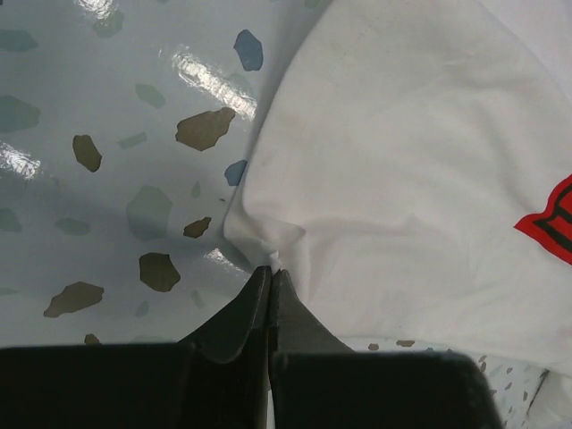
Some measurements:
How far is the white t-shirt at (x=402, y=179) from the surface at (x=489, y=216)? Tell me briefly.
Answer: Just about 0.094 metres.
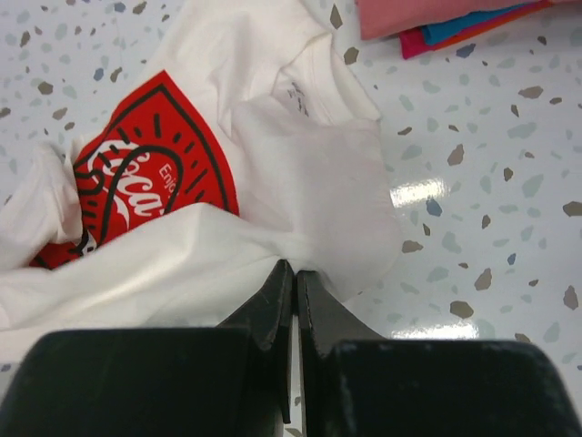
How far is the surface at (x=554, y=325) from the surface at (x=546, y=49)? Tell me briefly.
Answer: Just about 0.255 metres.
